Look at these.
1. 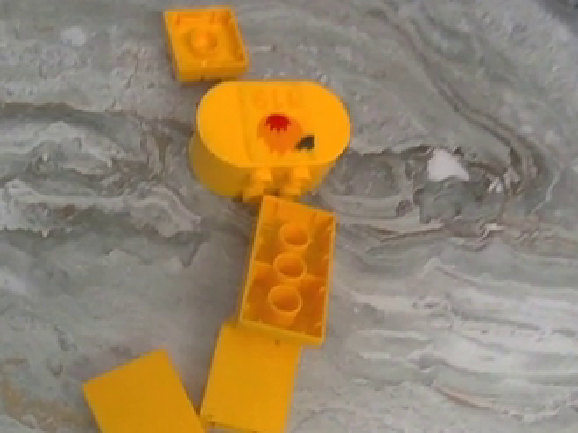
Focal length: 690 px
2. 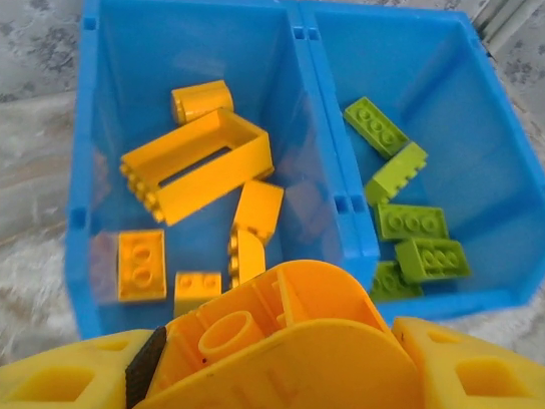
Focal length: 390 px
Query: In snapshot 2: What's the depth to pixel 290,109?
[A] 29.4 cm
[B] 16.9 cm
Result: A
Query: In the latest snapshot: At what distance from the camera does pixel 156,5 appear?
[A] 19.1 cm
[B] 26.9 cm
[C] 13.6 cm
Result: B
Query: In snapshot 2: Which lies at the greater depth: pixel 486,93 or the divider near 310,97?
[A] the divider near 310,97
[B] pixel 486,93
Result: B
